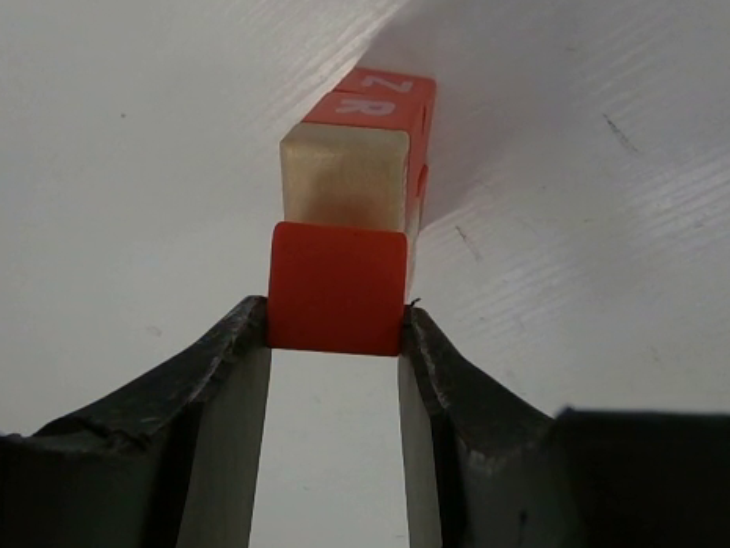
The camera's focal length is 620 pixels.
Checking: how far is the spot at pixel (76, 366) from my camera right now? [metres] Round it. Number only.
0.32

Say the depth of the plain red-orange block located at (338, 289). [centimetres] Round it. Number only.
13

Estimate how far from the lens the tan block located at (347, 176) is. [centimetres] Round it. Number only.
14

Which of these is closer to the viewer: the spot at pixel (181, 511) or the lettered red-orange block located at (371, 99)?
spot at pixel (181, 511)

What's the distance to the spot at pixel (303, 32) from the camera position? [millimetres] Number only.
203

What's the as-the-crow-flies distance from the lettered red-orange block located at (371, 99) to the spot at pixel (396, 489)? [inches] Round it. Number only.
8

